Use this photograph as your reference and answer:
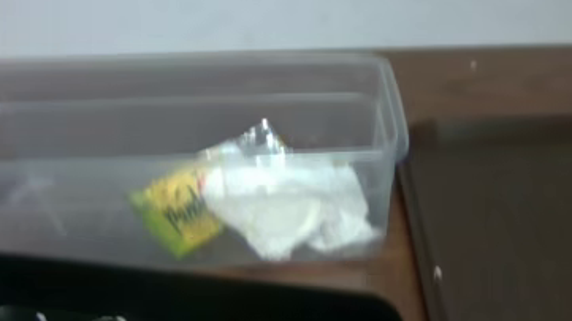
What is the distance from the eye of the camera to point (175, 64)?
0.413 metres

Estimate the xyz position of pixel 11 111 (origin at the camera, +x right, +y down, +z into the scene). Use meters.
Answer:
(-0.207, -0.038, 0.435)

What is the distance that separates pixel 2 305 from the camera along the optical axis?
1.150 feet

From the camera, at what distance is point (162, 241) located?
13.74 inches

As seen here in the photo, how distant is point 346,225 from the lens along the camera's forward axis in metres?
0.341

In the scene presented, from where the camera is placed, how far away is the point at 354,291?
280 mm

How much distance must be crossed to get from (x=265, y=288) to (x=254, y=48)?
0.403m

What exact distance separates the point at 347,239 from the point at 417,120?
19.0cm

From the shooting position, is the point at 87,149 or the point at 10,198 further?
the point at 87,149

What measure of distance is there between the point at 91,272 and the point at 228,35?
0.378 meters

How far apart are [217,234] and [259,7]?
0.348 meters

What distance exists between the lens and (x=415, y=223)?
1.229 ft

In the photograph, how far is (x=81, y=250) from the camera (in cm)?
35.8

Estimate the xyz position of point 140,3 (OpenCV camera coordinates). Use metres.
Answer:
(-0.159, -0.176, 0.613)

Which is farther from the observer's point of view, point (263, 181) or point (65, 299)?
point (65, 299)

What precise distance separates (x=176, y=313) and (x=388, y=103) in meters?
0.189

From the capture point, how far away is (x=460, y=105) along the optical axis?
1.684 ft

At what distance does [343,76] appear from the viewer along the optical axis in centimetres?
40.1

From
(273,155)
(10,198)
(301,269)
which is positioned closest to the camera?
(273,155)

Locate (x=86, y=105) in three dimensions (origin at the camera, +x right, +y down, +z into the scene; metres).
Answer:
(-0.151, -0.043, 0.430)

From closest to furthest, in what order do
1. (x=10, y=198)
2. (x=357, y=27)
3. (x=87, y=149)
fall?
(x=10, y=198), (x=87, y=149), (x=357, y=27)

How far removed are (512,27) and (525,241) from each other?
1.175 ft

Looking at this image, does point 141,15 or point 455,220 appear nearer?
point 455,220
